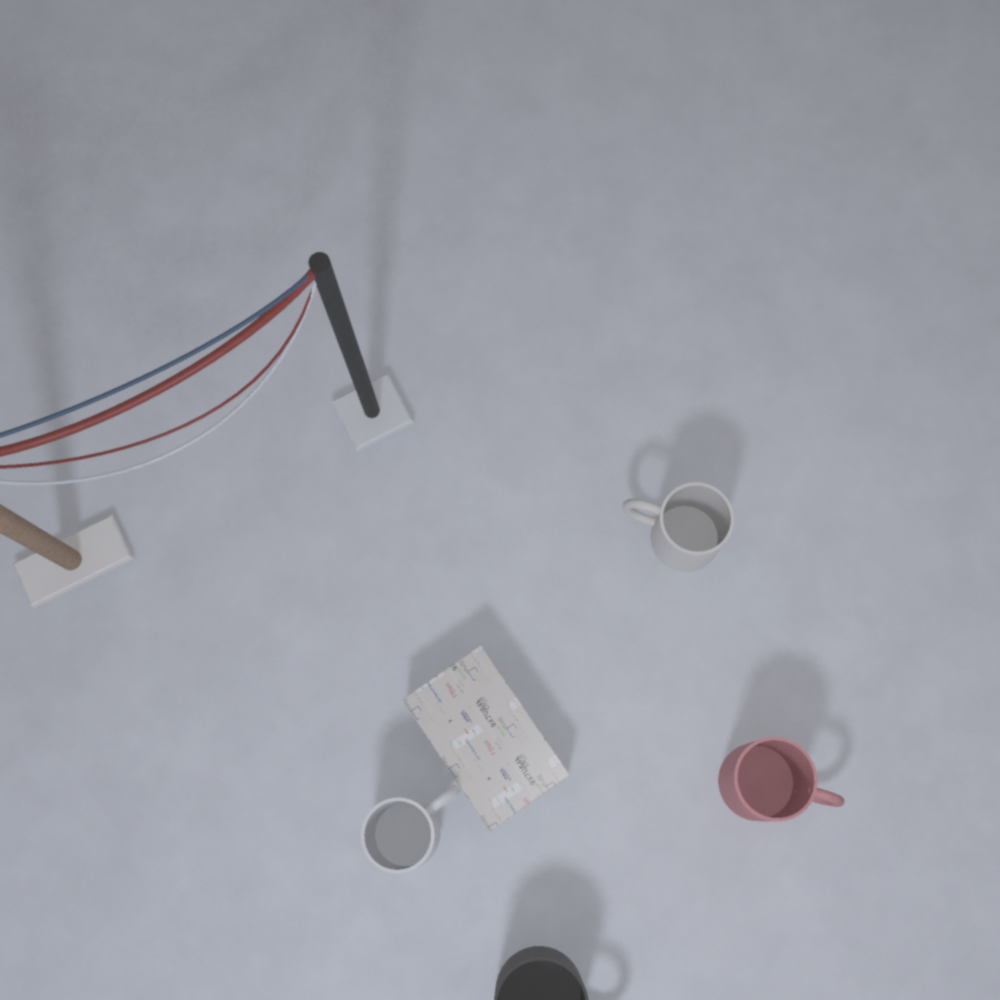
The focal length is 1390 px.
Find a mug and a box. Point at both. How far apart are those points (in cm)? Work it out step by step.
Mug: pixel (686, 524), depth ~ 144.6 cm
Box: pixel (485, 738), depth ~ 134.6 cm
Offset across the image ~ 29.3 cm
Depth offset = 144.6 - 134.6 = 10.0 cm
Distance = sqrt(offset across the image**2 + depth offset**2) = sqrt(29.3**2 + 10.0**2) = 31.0 cm
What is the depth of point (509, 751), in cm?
134.3
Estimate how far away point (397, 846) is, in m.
1.38
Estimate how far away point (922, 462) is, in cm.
146.2
